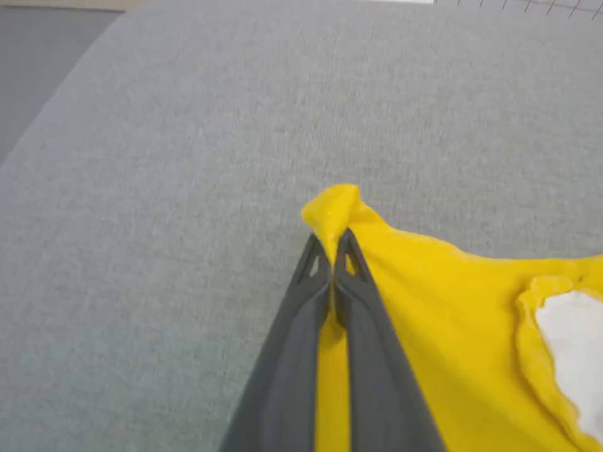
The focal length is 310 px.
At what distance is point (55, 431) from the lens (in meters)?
0.15

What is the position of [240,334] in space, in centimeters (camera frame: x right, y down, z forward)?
(-3.0, 5.4, 15.6)

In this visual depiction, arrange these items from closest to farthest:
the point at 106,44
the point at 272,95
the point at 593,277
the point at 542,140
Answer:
the point at 593,277 < the point at 542,140 < the point at 272,95 < the point at 106,44

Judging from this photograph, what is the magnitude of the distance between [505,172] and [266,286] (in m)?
0.15

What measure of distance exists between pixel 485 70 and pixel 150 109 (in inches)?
9.95

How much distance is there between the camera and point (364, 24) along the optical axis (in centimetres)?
25.0

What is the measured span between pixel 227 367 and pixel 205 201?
0.10m

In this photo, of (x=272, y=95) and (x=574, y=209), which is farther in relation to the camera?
(x=272, y=95)

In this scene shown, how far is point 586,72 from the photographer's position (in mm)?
201

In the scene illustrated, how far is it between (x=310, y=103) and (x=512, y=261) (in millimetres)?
159

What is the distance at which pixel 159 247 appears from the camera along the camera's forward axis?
0.18m

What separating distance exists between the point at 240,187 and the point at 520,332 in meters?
0.17

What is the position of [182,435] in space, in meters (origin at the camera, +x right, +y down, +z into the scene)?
(-0.054, 0.095, 0.143)

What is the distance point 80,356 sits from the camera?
0.543 ft

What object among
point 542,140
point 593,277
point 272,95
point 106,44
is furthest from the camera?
point 106,44

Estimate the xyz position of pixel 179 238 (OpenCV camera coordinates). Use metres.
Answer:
(-0.071, 0.007, 0.184)

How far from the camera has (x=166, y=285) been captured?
17.3cm

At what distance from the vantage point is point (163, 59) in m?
0.26

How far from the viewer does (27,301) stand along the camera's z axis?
0.19m

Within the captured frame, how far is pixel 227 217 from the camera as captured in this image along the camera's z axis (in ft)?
0.60

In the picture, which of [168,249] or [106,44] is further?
[106,44]
